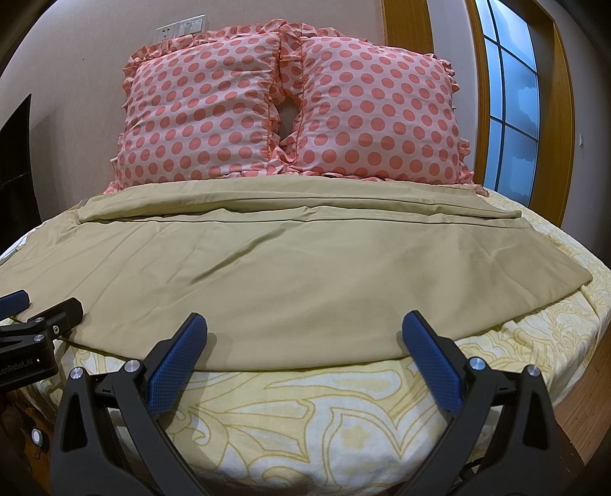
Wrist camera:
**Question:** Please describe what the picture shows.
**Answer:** The picture shows a bedroom scene in which robotic grippers are positioned before a bed dressed with a beige cloth over patterned bedding, with cushions at its head.

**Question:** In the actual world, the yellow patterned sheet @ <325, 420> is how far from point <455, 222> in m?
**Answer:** Somewhere around 0.309 m.

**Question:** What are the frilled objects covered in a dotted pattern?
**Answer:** They are pillows with ruffled edges.

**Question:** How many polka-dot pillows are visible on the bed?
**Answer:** Two pillows.

